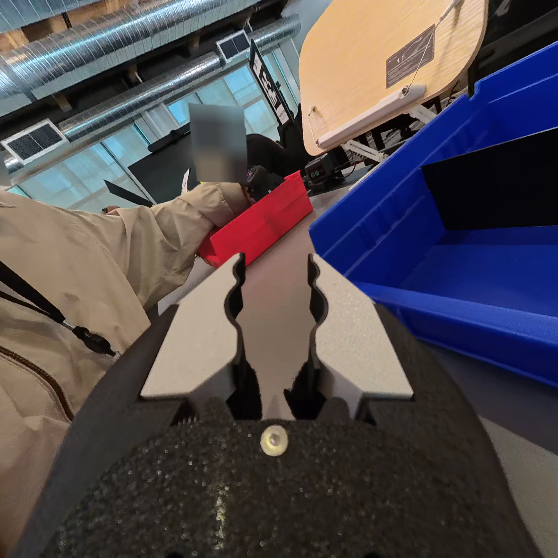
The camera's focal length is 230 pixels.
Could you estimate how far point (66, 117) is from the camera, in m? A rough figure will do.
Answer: 3.76 meters
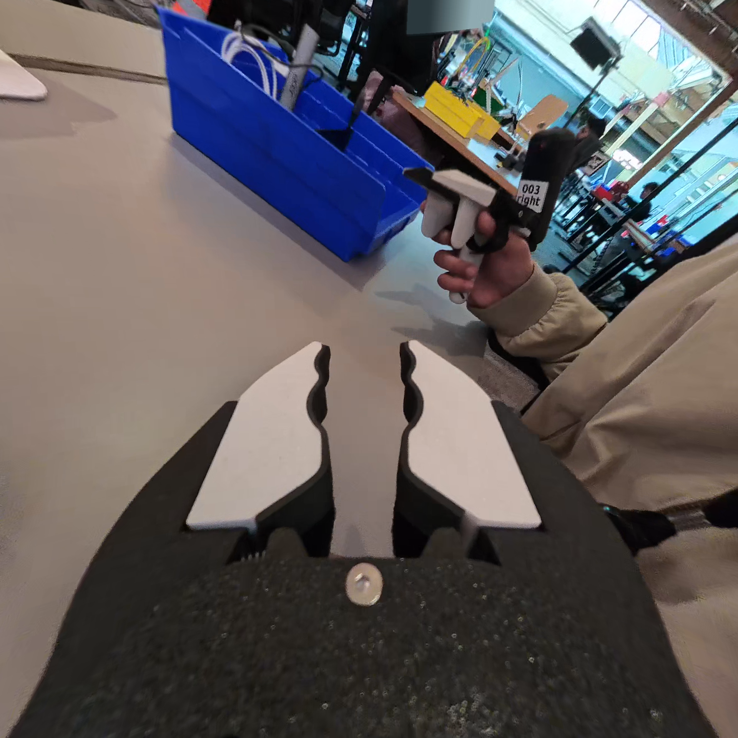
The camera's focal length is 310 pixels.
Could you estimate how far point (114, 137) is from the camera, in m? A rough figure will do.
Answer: 0.32 meters
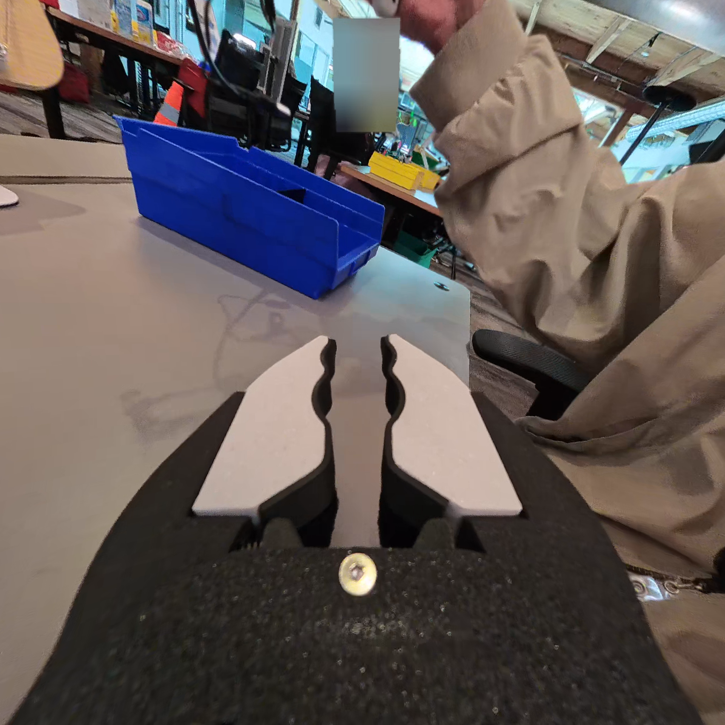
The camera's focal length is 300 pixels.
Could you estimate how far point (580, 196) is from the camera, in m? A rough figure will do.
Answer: 0.28 meters
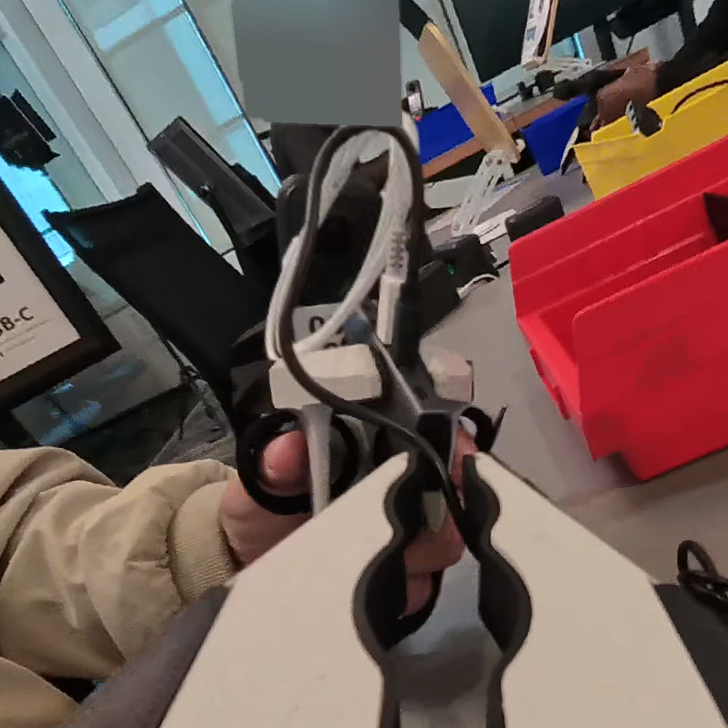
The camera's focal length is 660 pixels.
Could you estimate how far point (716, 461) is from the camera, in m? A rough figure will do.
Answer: 0.31 meters
